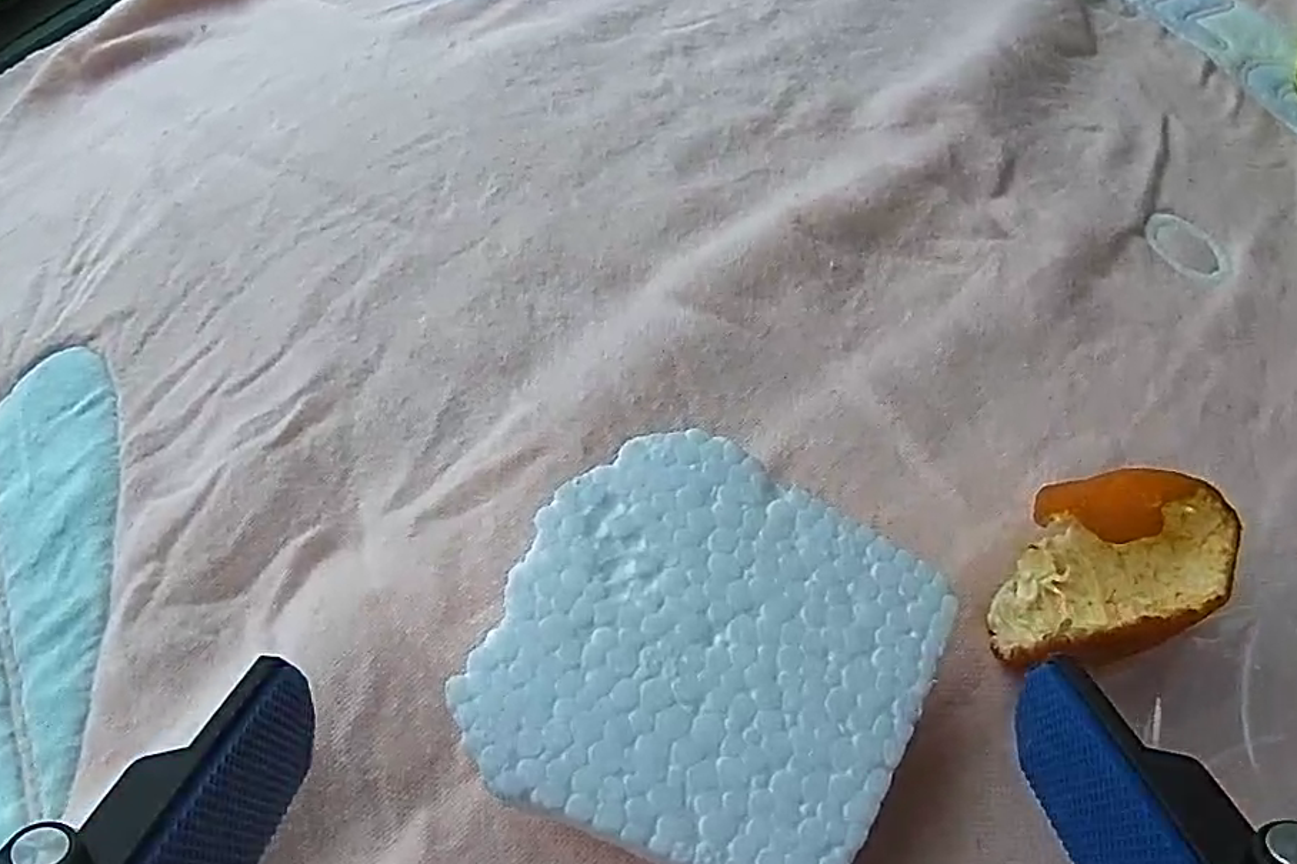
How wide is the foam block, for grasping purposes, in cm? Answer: From the image, the width of the foam block is estimated at 6.1 centimetres.
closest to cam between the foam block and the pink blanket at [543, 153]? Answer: Of the foam block and the pink blanket, nearest the camera position is the foam block.
